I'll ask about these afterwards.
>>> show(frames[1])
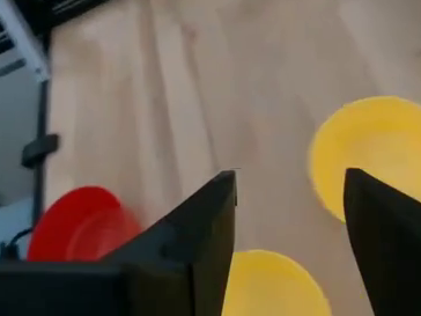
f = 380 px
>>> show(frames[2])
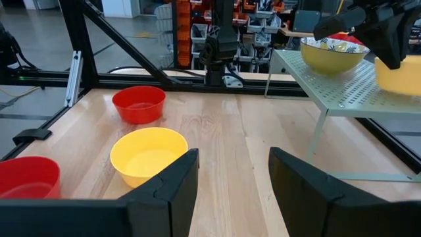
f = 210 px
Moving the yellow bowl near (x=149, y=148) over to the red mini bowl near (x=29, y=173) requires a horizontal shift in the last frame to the left.
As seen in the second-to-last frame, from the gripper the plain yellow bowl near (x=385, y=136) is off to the right.
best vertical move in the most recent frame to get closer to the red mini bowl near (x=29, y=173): down
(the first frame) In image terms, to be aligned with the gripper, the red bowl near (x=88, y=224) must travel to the right.
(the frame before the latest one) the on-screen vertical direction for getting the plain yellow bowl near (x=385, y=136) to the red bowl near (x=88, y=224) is down
